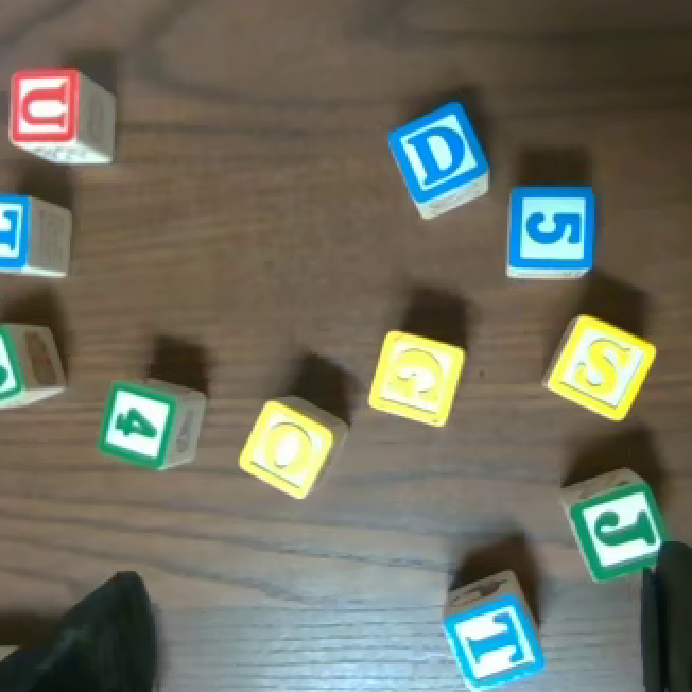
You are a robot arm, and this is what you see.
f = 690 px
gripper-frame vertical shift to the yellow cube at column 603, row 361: 3.0 centimeters down
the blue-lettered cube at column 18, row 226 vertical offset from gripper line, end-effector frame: 0.7 centimeters up
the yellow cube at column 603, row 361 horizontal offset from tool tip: 7.9 centimeters right
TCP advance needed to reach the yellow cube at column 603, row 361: 15.5 centimeters
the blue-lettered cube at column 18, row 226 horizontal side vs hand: left
